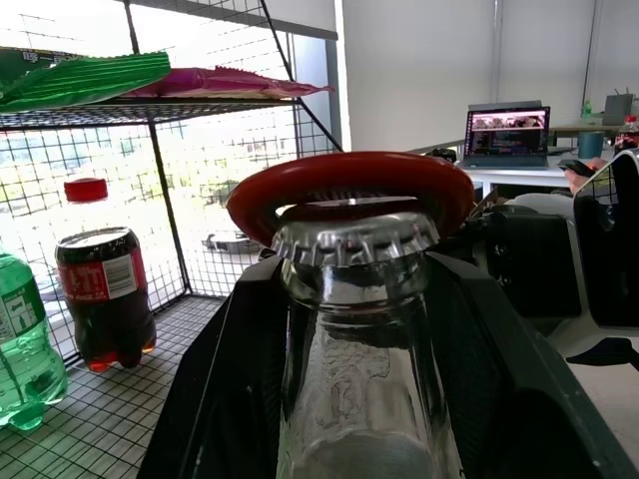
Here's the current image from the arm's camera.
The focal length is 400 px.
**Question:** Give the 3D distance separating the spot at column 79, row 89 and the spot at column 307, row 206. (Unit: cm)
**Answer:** Around 14.0 cm, point to point.

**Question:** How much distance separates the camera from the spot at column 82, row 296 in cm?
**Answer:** Close to 31.9 cm.

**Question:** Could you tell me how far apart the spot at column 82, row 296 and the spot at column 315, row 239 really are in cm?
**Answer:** approx 32.1 cm

